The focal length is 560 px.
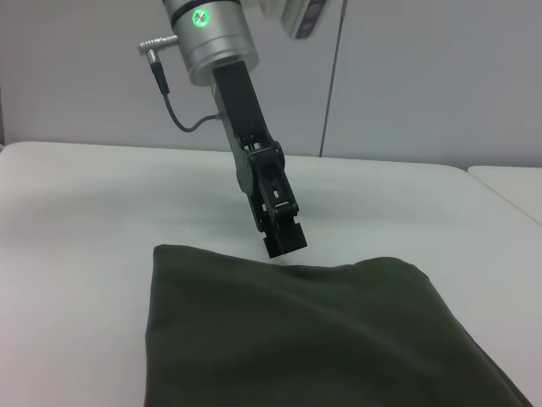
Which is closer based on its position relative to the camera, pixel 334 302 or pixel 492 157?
pixel 334 302

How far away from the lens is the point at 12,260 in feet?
1.431

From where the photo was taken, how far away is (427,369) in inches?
13.81

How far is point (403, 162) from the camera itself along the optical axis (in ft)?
2.585

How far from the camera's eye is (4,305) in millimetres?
384

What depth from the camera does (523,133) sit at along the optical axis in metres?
0.823

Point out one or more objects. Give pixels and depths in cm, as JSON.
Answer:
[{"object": "shirt", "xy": [304, 350], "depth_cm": 35.8}]

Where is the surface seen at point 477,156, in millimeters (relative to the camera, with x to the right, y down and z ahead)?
(305, -69, 825)

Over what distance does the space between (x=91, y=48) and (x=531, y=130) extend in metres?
0.620

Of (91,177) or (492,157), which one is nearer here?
(91,177)

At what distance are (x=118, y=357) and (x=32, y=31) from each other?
44.2cm

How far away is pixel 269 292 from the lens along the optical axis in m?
0.419

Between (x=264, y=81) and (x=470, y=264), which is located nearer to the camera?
(x=470, y=264)

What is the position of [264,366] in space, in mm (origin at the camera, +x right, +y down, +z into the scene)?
(-4, 99, 342)

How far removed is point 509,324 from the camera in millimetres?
429

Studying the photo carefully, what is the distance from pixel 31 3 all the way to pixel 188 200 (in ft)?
0.929

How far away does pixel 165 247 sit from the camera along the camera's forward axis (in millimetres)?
476

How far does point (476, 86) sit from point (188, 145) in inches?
15.97
